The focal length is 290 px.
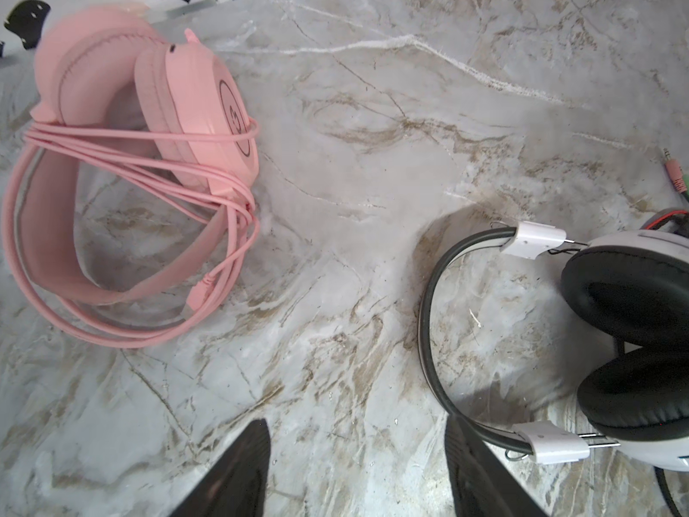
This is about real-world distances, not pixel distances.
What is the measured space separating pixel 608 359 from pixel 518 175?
183 mm

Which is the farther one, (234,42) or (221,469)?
(234,42)

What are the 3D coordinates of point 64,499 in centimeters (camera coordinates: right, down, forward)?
(-21.4, 17.2, 22.5)

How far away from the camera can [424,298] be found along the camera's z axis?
0.827ft

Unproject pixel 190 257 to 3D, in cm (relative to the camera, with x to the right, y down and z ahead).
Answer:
(-11.3, 0.0, 22.1)

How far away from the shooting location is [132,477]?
0.751 ft

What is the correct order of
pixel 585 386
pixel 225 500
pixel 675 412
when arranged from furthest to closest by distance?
pixel 585 386, pixel 675 412, pixel 225 500

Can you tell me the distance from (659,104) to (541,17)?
0.529 feet

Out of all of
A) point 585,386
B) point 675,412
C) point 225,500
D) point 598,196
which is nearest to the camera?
point 225,500

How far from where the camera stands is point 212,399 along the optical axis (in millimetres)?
242

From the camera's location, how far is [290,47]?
1.061ft

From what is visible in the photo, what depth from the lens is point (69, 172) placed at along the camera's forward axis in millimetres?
251

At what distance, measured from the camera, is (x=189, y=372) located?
247mm

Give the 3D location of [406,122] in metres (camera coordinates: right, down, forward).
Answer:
(0.065, -0.132, 0.305)

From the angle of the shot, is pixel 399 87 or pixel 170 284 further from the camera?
pixel 399 87

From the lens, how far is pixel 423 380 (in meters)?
0.246

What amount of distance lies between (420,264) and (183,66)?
0.734 feet

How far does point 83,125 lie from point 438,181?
28.6 cm

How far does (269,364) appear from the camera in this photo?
0.815ft

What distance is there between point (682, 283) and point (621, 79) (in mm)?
273

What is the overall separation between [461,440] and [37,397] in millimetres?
329

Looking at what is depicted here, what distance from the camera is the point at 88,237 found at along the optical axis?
0.898 feet

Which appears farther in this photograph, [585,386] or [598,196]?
[598,196]
